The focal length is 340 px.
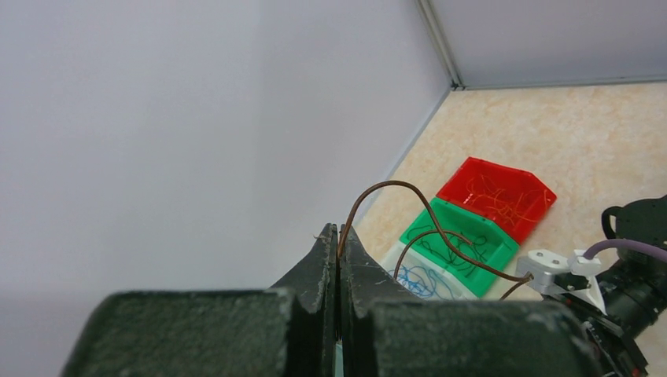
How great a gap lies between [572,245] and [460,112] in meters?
0.50

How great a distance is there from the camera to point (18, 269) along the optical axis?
510mm

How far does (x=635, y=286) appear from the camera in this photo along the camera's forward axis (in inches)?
13.23

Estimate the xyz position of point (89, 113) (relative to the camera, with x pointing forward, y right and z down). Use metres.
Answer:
(0.533, -0.396, -0.119)

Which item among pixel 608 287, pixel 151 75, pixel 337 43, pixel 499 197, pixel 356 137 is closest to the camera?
pixel 608 287

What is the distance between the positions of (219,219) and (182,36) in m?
0.35

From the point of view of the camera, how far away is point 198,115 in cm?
63.5

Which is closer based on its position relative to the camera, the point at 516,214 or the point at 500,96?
the point at 516,214

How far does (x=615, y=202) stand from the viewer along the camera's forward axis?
0.59m

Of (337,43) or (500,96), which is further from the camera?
(500,96)

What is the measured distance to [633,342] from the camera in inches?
12.50

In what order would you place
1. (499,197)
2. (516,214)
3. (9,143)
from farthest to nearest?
(499,197), (516,214), (9,143)

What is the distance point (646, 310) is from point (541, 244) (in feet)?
0.95

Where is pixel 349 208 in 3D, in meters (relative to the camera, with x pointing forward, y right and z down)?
(0.913, 0.028, 0.054)

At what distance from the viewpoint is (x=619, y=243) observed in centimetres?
31.4

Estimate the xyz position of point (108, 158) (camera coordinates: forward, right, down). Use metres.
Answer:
(0.559, -0.382, -0.050)

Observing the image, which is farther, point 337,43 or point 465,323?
point 337,43

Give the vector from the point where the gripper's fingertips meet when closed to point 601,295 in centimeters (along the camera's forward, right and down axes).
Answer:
(19.3, 26.7, 9.0)

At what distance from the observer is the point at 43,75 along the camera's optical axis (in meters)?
0.49

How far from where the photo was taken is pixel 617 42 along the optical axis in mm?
736

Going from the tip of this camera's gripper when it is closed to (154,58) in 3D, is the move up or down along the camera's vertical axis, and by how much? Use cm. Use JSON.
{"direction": "up", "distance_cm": 24.1}

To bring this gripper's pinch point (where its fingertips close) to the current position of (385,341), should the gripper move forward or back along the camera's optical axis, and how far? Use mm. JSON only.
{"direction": "back", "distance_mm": 116}

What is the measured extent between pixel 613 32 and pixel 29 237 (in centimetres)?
116.3

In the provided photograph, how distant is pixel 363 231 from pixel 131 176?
53.3 cm

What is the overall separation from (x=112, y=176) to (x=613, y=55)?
106.1cm

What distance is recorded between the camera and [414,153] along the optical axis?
0.96 m

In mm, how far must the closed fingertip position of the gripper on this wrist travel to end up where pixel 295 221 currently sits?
674
